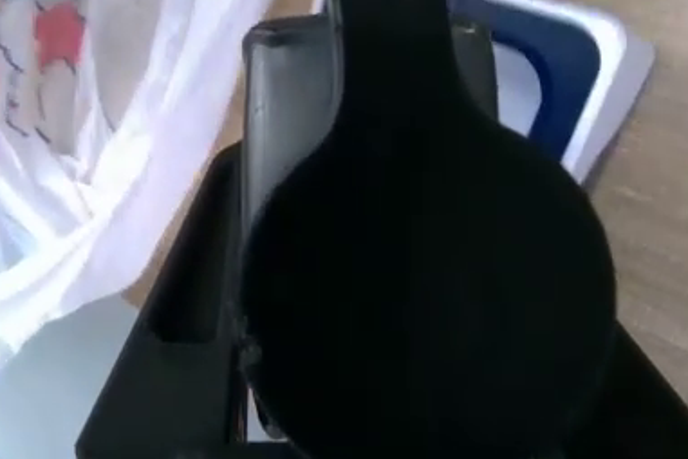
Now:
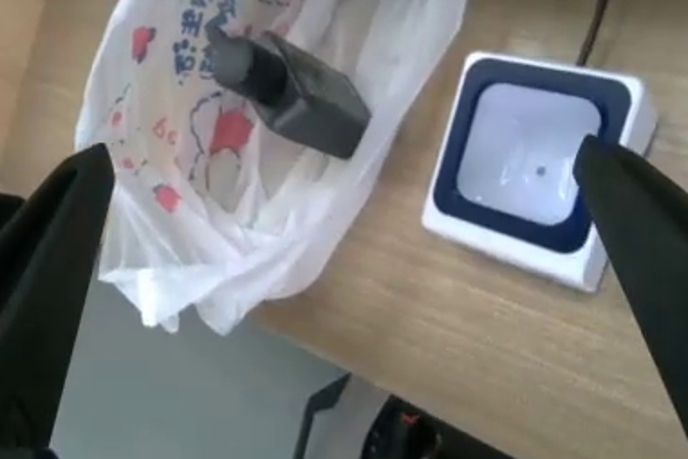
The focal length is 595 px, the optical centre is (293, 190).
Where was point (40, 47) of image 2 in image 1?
out of view
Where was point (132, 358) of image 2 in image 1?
hidden
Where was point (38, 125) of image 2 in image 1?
out of view
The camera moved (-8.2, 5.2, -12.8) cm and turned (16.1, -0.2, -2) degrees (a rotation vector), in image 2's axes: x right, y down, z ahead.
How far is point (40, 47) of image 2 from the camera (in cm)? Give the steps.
Same point in image 1: out of view, so can't triangulate
Estimated depth ≈ 64.6 cm
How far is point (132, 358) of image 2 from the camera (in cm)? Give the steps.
Same point in image 1: hidden, so can't triangulate
Estimated depth ≈ 151.6 cm
